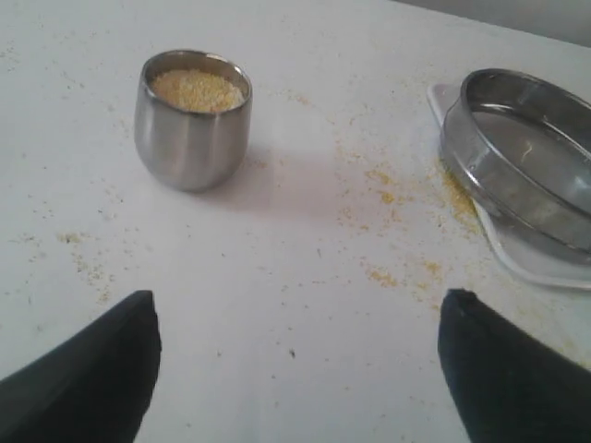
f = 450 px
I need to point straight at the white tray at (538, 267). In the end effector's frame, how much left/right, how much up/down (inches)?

You'd move 7.4 inches right and 4.0 inches down.

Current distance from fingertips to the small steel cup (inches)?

About 7.0 inches.

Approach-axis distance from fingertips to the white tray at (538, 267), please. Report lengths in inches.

Around 8.4 inches forward.

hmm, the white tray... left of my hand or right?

Right, I think.

